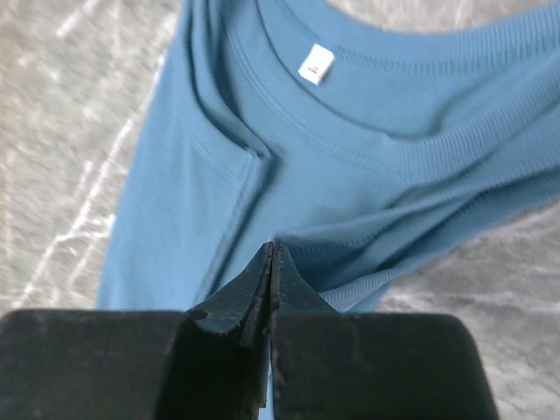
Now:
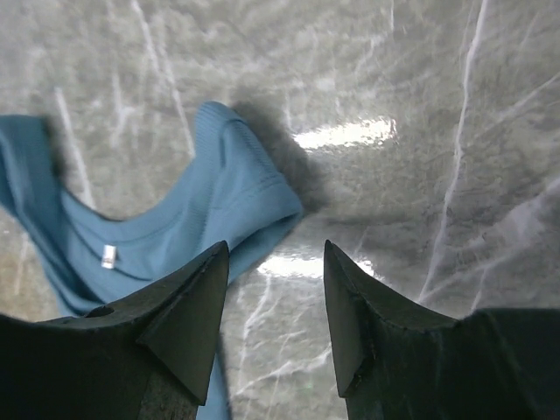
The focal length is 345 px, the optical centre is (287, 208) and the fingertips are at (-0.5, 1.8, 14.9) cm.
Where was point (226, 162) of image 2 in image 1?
out of view
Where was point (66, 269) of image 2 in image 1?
[216, 42]
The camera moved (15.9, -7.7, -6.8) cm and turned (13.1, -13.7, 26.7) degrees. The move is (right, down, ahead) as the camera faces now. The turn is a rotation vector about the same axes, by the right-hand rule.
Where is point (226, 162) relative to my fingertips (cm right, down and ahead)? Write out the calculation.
Same point in image 1: out of view, so can't triangulate
Depth ≈ 16.9 cm
Right of the camera = (x − centre x) × depth / focal length = (226 − 287) × 16.9 / 345 = -3.0 cm
Down from the camera = (y − centre y) × depth / focal length = (162 − 208) × 16.9 / 345 = -2.3 cm
From the fingertips = (right, down, depth) − fingertips = (-3.0, -2.3, 16.9) − (-0.5, 1.8, 14.9) = (-2.5, -4.1, 2.0) cm
Between the fingers? no
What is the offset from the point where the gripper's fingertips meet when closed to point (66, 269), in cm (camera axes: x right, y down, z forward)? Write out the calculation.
Same point in image 1: (216, 42)
Lens distortion: small
With the camera's turn undone = (216, 42) rotated by (-13.1, 13.7, -26.7) degrees = (256, 159)
Disparity in x = 256 − 66 = 190 px
Pixels from centre = 256 − 287 = -31 px
Depth = (focal length × move right − pixels from centre × move ahead) / disparity = (345 × 15.9 − (-31) × (-6.8)) / 190 = (5485.5 − 210.8) / 190 = 5274.7 / 190 = 27.8 cm
Right of the camera ≈ -18.0 cm
Down from the camera ≈ 5.0 cm
From the fingertips = (right, down, depth) − fingertips = (-18.0, 5.0, 27.8) − (-0.5, 1.8, 14.9) = (-17.5, 3.2, 12.9) cm
Between the fingers? no
